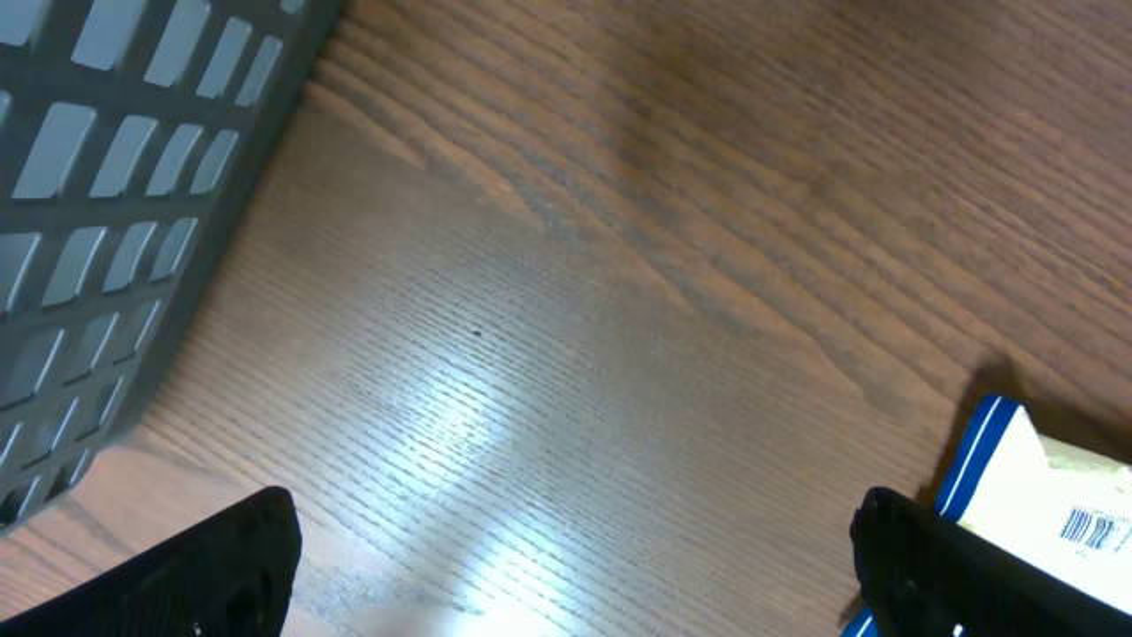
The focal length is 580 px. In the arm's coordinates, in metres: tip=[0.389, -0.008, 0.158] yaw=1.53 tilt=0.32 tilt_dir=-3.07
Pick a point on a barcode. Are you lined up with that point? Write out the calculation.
Barcode: at (1093, 529)
Where the gripper would land: (581, 344)
Offset right in the picture ~ 0.235 m
Offset up in the picture ~ -0.082 m
Picture right, in the arm's axes = (cos(yaw), sin(yaw)) = (cos(1.53), sin(1.53)) = (0.041, 0.999)
Picture up, in the arm's axes = (-sin(yaw), cos(yaw)) = (-0.999, 0.041)
Move = offset right * picture right + offset up * picture up = 0.235 * (0.041, 0.999) + (-0.082) * (-0.999, 0.041) = (0.092, 0.231) m
Goal = tip + move = (0.389, -0.008) + (0.092, 0.231) = (0.481, 0.223) m
Length of the move = sqrt(0.092**2 + 0.231**2) = 0.249 m
Lined up (within 0.02 m)? 0.249 >= 0.02, so no
